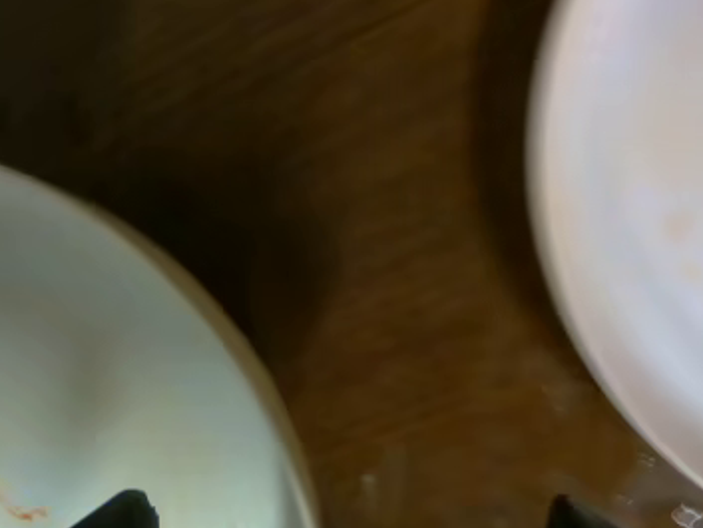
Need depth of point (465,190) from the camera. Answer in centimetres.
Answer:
It's about 17.2 centimetres away.
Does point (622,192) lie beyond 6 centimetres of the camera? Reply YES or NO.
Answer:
YES
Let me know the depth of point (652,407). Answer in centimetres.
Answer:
The camera is 14.9 centimetres from point (652,407).
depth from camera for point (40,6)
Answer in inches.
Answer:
Somewhere near 7.8 inches.
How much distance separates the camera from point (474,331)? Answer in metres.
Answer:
About 0.173 metres from the camera.
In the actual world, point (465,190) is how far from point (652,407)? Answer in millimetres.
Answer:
~70 millimetres
